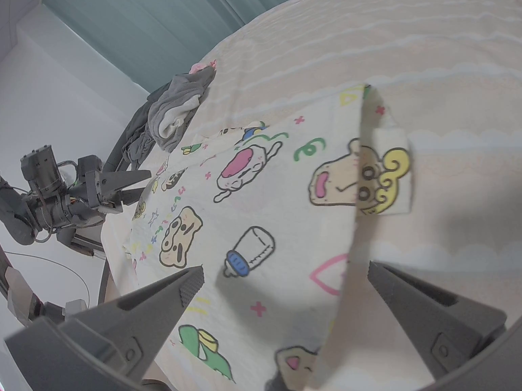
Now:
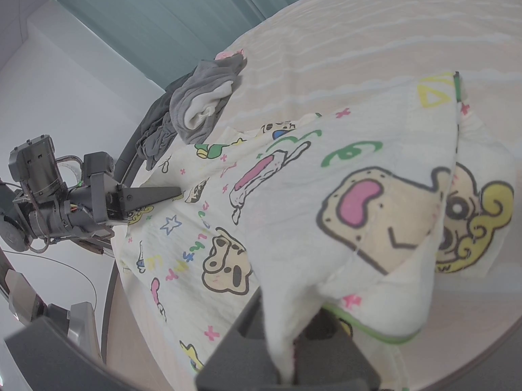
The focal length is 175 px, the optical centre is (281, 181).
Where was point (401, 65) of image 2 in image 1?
[305, 83]
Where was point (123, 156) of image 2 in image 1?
[110, 159]
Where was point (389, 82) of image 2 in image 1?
[290, 100]
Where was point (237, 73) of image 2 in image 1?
[207, 85]
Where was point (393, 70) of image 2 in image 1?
[297, 88]
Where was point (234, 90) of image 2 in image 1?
[201, 102]
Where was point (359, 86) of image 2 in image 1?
[271, 104]
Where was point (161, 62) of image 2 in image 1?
[146, 66]
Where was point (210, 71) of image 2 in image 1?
[182, 86]
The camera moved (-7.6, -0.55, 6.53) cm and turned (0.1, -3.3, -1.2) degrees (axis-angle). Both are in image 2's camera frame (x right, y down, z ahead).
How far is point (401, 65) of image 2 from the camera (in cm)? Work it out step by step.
Same point in image 1: (305, 83)
Lens distortion: too large to triangulate
Estimated depth ≈ 13.3 cm
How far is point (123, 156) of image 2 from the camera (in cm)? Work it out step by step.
Same point in image 1: (110, 159)
Lens distortion: too large to triangulate
Estimated depth ≈ 155.5 cm
